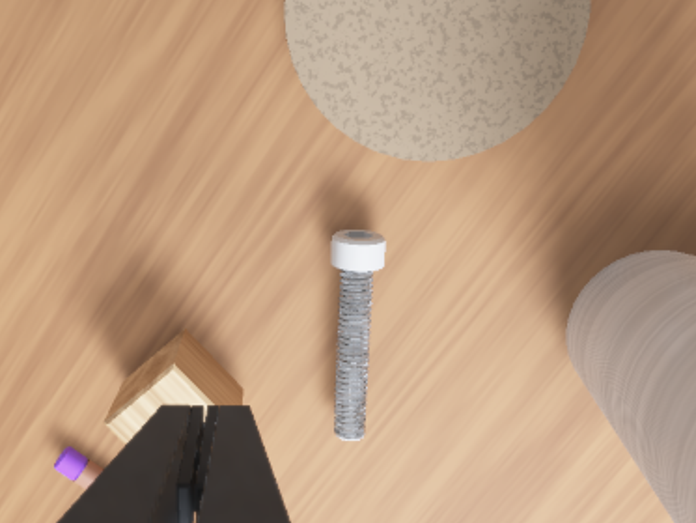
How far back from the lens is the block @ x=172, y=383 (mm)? Estimated at 220 mm.
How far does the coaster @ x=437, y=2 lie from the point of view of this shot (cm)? That's 22.2 cm.
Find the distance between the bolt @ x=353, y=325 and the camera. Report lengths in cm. About 24.0 cm.
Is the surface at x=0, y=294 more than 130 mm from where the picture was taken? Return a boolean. true
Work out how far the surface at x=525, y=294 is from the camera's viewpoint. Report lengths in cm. I'd estimate 25.9 cm.
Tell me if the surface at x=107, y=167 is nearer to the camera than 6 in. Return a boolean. false
